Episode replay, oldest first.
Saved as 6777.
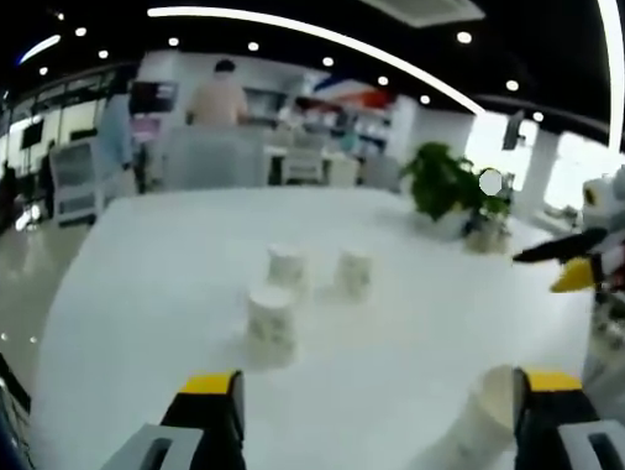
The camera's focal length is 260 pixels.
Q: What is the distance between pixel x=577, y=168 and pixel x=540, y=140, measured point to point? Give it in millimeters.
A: That's roughly 955 mm.
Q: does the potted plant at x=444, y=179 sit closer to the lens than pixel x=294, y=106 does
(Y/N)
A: Y
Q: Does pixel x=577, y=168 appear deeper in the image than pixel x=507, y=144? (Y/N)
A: Y
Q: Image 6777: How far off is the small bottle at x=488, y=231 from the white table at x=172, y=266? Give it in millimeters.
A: 852 mm
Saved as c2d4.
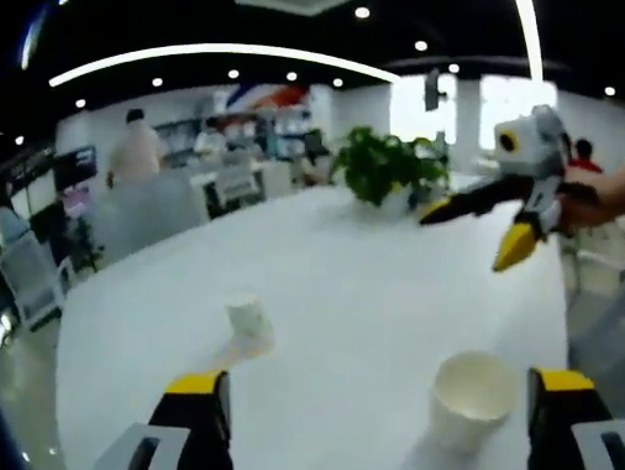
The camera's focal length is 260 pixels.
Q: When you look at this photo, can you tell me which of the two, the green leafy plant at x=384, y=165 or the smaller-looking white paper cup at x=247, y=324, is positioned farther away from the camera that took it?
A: The green leafy plant is further.
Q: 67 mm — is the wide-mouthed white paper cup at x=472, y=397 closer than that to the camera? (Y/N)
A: N
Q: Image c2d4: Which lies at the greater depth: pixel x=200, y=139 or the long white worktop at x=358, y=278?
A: Pixel x=200, y=139.
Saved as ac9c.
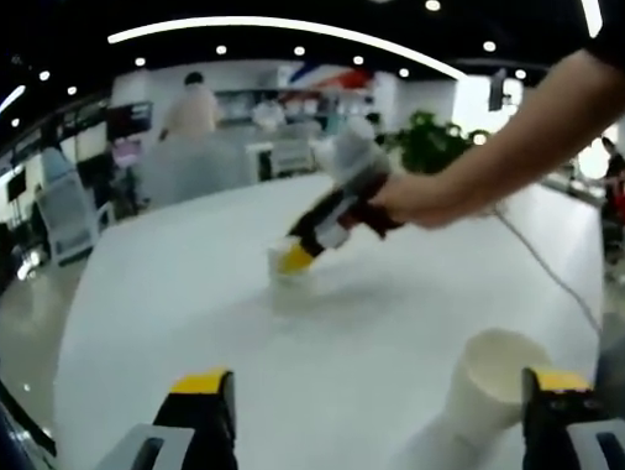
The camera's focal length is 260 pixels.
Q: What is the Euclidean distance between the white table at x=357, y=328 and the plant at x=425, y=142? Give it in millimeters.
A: My estimate is 602 mm.
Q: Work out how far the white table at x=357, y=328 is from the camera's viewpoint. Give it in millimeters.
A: I'd say 319 mm.
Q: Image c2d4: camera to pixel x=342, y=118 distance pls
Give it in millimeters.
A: Roughly 6190 mm.
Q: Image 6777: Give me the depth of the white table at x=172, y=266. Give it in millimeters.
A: Somewhere near 451 mm.
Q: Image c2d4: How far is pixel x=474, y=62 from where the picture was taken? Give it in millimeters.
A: Maybe 3376 mm.
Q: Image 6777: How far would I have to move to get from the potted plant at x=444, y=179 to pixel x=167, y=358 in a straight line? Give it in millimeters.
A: Close to 774 mm.
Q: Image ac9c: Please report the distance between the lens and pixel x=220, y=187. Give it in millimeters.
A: 1039 mm from the camera.
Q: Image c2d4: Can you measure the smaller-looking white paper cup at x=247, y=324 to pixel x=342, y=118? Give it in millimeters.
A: Somewhere around 6649 mm.
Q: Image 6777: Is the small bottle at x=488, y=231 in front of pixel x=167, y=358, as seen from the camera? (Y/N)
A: N
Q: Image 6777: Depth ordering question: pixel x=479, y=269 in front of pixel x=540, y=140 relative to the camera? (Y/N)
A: Y
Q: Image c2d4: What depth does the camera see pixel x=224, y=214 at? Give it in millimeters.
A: Close to 2871 mm.
